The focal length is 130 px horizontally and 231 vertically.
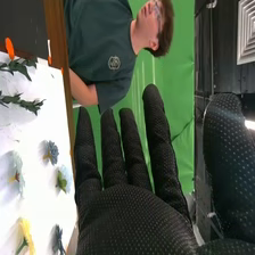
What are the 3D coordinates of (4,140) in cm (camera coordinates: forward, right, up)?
(19.9, -19.4, -1.2)

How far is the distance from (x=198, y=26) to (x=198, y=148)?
4.785 feet

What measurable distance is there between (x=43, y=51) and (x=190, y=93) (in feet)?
4.89

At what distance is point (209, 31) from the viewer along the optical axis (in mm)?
2396

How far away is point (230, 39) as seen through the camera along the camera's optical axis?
2158mm

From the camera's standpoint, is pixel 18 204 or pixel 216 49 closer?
pixel 18 204

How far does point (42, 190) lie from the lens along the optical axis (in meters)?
0.28

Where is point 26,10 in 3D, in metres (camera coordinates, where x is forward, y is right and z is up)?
(0.265, -0.212, 0.135)

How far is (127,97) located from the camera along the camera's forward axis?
1.41 metres

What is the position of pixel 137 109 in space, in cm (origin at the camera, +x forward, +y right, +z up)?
(143.2, 9.3, 10.5)

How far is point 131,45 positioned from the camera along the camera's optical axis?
86.0cm

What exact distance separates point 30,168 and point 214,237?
133.91 inches

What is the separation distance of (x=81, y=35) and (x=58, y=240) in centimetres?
66.4

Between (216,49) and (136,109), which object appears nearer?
(136,109)

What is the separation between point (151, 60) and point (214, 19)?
1.76 metres

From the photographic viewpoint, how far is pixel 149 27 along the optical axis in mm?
787

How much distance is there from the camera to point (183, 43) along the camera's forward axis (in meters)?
1.43

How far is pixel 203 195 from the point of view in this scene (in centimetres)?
287.6

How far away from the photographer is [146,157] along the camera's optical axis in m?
1.45

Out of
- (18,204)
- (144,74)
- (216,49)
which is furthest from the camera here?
(216,49)

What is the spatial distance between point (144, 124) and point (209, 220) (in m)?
2.33

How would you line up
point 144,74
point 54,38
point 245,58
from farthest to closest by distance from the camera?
point 245,58 > point 144,74 > point 54,38

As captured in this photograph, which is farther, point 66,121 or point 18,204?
point 66,121
